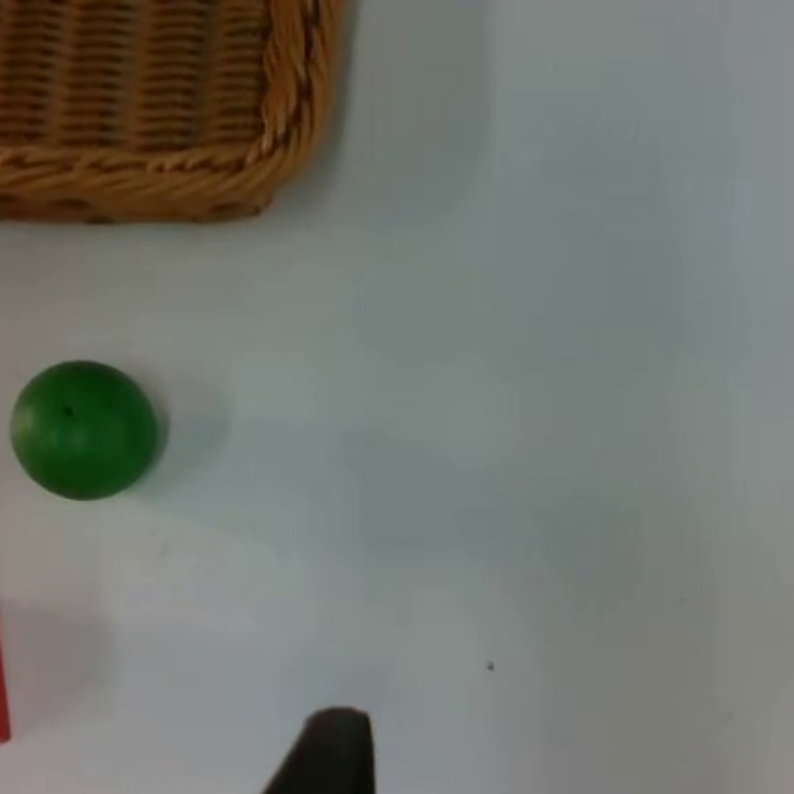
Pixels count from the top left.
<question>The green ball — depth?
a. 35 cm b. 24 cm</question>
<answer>a</answer>
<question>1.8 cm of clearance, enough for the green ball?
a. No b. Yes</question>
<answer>a</answer>
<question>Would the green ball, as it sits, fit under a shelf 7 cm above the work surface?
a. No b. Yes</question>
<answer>b</answer>
